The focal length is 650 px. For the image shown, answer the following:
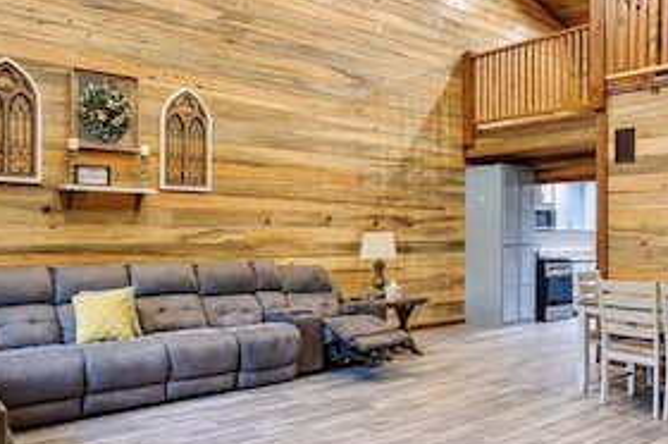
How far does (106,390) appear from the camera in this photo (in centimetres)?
416

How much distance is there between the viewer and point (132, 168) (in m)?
5.48

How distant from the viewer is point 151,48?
5632mm

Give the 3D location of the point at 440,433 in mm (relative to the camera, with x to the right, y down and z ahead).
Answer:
(612, 1226, 3717)

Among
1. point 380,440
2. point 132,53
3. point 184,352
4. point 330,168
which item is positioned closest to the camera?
point 380,440

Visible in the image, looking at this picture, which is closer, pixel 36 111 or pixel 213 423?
pixel 213 423

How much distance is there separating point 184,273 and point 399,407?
2.17 metres

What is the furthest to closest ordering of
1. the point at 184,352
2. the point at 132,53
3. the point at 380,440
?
the point at 132,53 → the point at 184,352 → the point at 380,440

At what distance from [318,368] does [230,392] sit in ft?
2.94

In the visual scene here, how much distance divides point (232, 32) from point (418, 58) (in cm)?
249

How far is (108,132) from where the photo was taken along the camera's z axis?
17.4 feet

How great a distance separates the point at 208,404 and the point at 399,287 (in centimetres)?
305

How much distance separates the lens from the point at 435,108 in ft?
25.7

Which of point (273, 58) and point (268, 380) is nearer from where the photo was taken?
point (268, 380)

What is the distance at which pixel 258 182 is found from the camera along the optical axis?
6272 millimetres

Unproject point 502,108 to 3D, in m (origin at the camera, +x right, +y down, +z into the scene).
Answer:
(1.99, -1.33, 7.72)

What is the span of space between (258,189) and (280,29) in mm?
1620

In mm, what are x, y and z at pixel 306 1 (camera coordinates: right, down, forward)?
(-287, -2256, 6707)

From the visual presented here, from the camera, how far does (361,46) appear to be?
7141mm

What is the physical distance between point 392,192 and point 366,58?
4.94ft

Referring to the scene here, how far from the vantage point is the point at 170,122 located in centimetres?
570

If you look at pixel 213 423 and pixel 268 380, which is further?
pixel 268 380

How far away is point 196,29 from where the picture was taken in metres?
5.90
